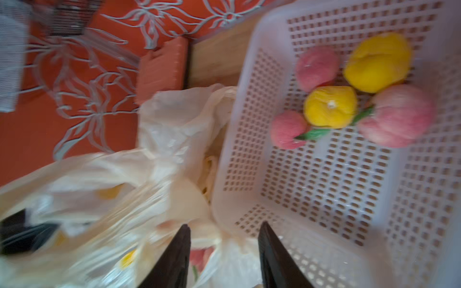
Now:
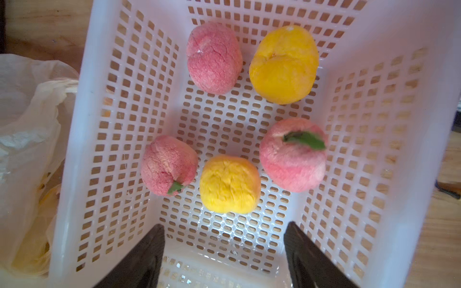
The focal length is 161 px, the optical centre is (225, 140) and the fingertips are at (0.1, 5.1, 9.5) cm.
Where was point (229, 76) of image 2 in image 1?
[330, 76]
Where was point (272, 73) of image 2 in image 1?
[367, 67]
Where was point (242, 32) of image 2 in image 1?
[340, 47]
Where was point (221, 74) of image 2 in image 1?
[324, 76]
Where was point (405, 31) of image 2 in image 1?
out of view
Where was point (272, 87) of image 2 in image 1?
[367, 77]
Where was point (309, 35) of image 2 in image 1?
[402, 35]
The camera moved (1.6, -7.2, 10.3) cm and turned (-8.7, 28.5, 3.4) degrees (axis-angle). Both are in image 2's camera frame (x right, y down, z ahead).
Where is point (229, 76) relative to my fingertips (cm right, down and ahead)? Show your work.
In image 1: (330, 76)
Lens distortion: small, but non-square pixels can throw off triangulation
Estimated depth ≈ 17.5 cm
Right of the camera ≈ 0.5 cm
Down from the camera ≈ -6.5 cm
Offset = (right, down, depth) - fingertips = (0.5, -6.5, 17.5) - (0.1, 5.1, 9.5) = (0.4, -11.6, 8.0) cm
Between the fingers? no
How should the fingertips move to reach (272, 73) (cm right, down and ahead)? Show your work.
In image 1: (367, 67)
Lens distortion: small, but non-square pixels can throw off triangulation
Estimated depth ≈ 15.2 cm
Right of the camera ≈ 4.4 cm
Down from the camera ≈ -5.9 cm
Offset = (right, down, depth) - fingertips = (4.4, -5.9, 15.2) - (0.1, 5.1, 9.5) = (4.3, -11.0, 5.7) cm
Between the fingers? no
